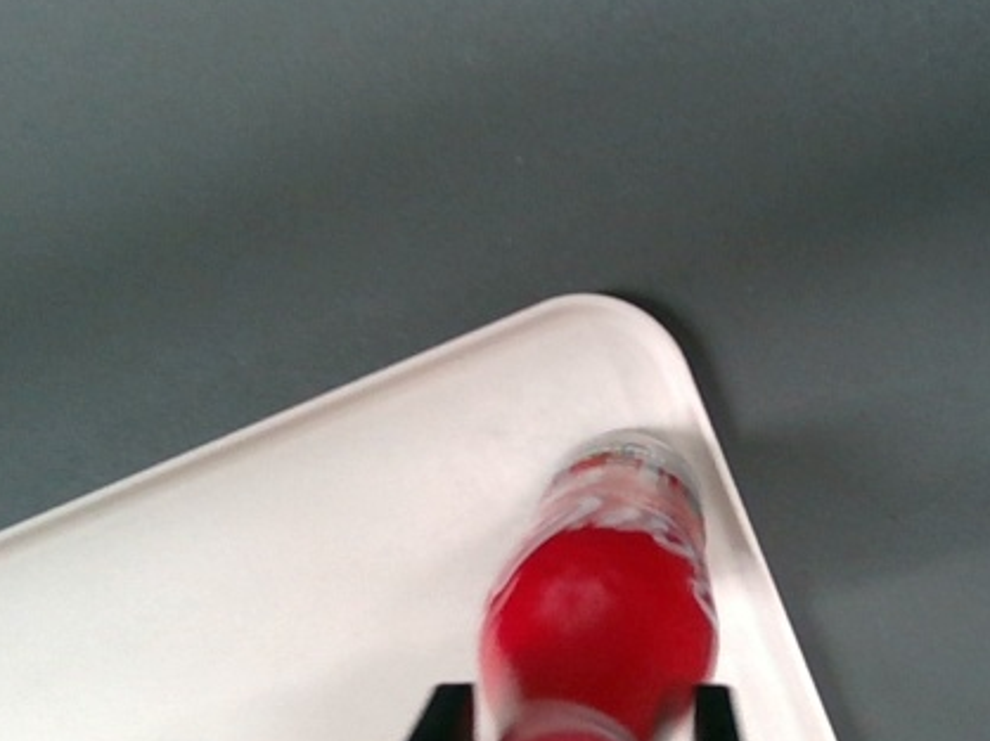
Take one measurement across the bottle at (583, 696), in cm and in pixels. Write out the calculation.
Real span ≈ 3.8 cm
Opposite edges: (481, 657), (665, 727)
Span in pixels = √((665 − 481)² + (727 − 657)²) = 197 px
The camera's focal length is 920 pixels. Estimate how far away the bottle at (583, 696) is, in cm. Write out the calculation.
Depth = focal length × real span ÷ span in pixels = 920 × 3.8 ÷ 197 = 17.7 cm
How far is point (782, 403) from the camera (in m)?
0.29
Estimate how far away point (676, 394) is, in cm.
29.3
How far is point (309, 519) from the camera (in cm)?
31.1
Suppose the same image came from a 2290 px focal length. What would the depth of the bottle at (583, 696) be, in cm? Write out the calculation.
Depth = focal length × real span ÷ span in pixels = 2290 × 3.8 ÷ 197 = 44.2 cm
